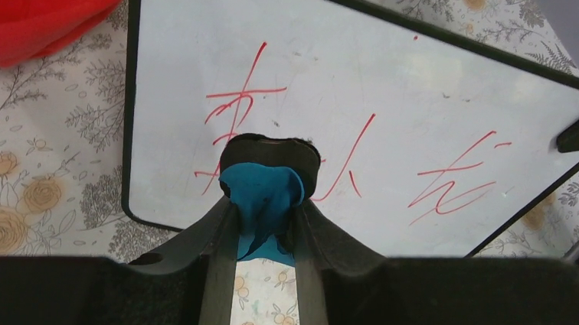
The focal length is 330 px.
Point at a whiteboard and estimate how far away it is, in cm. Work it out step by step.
Location: (430, 122)
Edge pixels: (133, 87), (552, 143)
Size in pixels = sqrt((552 - 133)^2 + (143 - 87)^2) = 423 px
True size: about 26.0 cm
Distance from the camera = focal length * true size / size in pixels = 330 * 26.0 / 423 = 20.3 cm
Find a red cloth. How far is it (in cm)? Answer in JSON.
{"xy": [21, 8], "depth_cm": 25.5}
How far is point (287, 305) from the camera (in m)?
0.30
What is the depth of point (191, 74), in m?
0.18
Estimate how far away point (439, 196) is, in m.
0.24
